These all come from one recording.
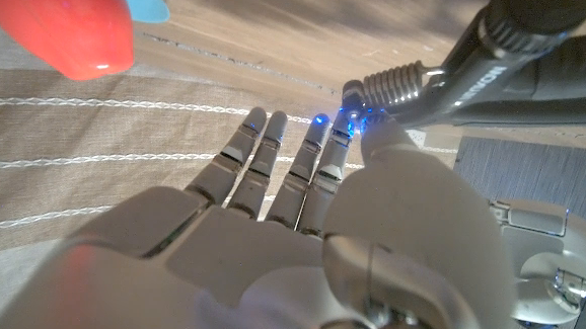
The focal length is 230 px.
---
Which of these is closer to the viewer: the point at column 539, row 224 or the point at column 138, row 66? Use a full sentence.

In the depth comparison of the point at column 539, row 224 and the point at column 138, row 66, the closer one is the point at column 539, row 224.

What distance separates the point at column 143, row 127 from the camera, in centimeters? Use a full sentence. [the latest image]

The estimated depth of the point at column 143, row 127 from the camera is 49.1 cm.

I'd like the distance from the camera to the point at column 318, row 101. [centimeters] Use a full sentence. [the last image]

Measured from the camera, the point at column 318, row 101 is 52.0 cm away.

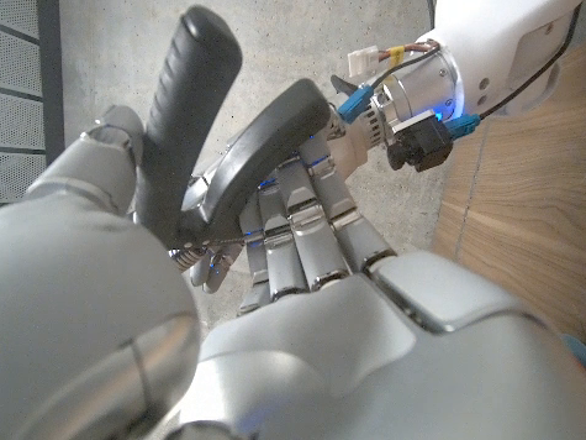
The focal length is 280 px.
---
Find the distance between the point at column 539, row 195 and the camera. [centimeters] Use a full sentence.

The point at column 539, row 195 sits 35.2 cm from the camera.

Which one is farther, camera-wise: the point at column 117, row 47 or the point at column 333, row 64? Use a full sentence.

Of the point at column 117, row 47 and the point at column 333, row 64, the one farther from the camera is the point at column 117, row 47.

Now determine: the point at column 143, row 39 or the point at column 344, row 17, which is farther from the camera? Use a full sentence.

Of the point at column 143, row 39 and the point at column 344, row 17, the one farther from the camera is the point at column 143, row 39.

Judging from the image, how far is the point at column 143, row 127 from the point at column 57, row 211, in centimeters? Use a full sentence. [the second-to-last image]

The point at column 57, row 211 lies at a distance from the point at column 143, row 127 of about 22.9 cm.

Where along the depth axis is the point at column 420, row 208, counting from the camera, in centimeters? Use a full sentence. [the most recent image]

In camera coordinates, the point at column 420, row 208 has a depth of 80.7 cm.

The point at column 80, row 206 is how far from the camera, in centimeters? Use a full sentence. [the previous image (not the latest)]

The depth of the point at column 80, row 206 is 47.8 cm.

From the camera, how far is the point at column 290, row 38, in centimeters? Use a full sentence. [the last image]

From the lens, the point at column 290, row 38 is about 88.2 cm away.

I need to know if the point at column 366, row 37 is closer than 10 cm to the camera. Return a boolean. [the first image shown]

False

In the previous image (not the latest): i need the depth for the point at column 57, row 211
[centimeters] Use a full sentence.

The point at column 57, row 211 sits 46.6 cm from the camera.

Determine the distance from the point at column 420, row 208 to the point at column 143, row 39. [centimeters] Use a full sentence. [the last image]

Measured in 3D, the distance from the point at column 420, row 208 to the point at column 143, row 39 is 110.8 cm.

